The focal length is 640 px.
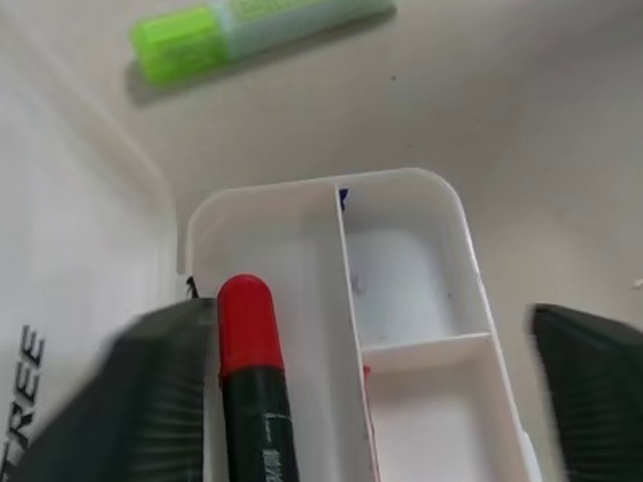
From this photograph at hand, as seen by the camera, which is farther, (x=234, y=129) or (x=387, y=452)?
(x=234, y=129)

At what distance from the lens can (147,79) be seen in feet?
0.844

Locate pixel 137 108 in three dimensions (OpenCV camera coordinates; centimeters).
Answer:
(-7.0, -5.1, 24.8)

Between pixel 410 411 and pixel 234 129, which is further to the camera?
pixel 234 129

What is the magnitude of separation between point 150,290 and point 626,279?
14.4 centimetres

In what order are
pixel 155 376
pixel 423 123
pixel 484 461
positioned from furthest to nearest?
pixel 423 123
pixel 484 461
pixel 155 376

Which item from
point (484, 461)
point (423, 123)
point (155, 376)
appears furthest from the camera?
point (423, 123)

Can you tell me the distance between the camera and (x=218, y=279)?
0.197 m

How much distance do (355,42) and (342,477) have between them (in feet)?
0.568

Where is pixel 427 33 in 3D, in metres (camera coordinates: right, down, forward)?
(0.044, -0.085, 0.263)

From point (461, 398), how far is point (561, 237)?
65 millimetres

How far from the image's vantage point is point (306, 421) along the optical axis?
0.175 m

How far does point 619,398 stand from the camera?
7.3 centimetres

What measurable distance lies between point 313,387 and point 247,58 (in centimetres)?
14.3

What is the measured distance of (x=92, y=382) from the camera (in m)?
0.073

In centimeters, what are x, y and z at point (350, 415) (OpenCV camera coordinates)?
(0.8, 4.8, 17.2)

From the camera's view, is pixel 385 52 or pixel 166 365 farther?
pixel 385 52

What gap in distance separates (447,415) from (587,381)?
0.311 ft

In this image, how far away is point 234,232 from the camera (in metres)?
0.208

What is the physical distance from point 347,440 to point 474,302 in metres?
0.054

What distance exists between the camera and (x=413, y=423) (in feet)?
0.566

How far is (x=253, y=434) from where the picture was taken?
157 millimetres

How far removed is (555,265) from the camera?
197 mm
